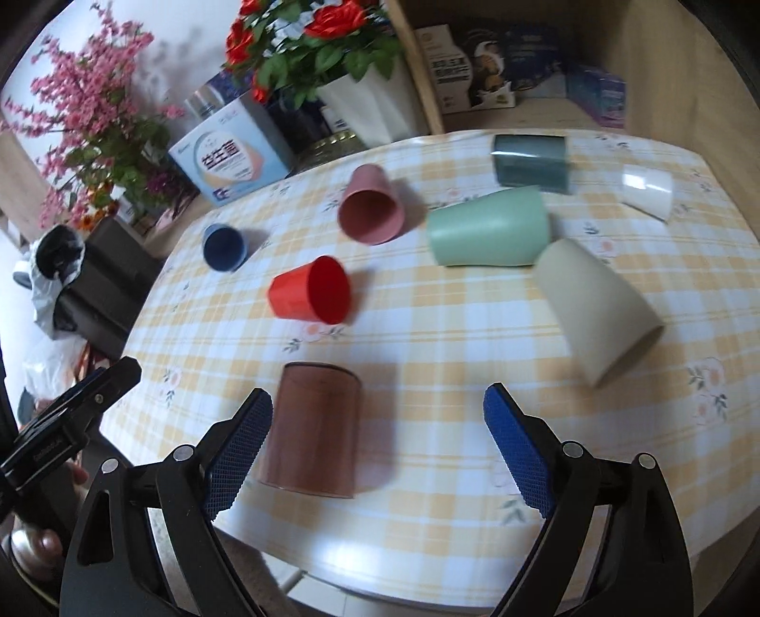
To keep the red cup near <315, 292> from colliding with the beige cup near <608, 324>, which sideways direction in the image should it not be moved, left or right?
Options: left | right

right

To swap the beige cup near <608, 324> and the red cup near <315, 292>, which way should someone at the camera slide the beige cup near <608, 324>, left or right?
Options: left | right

left

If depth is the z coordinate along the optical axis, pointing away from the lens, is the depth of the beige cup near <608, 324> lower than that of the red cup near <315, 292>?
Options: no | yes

yes

